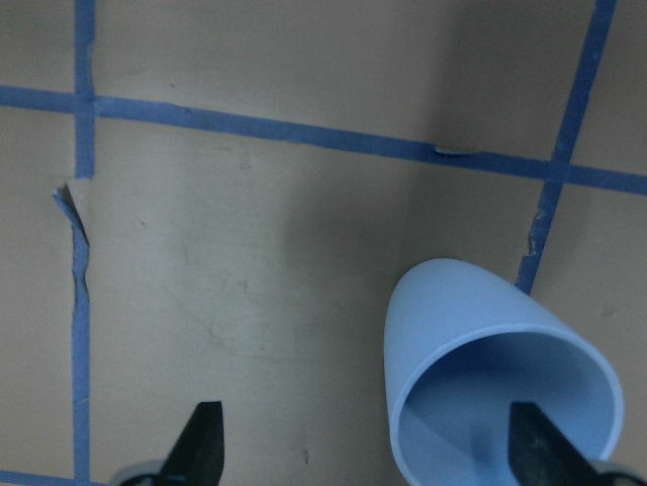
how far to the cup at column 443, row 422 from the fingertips 73 millimetres
